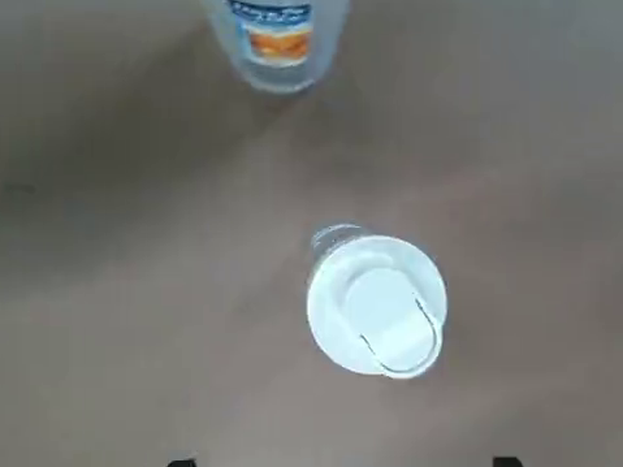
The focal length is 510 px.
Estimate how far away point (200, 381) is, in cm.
43.1
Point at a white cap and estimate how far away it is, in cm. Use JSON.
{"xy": [377, 303], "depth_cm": 18.1}
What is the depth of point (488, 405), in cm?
47.5
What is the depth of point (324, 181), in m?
0.423
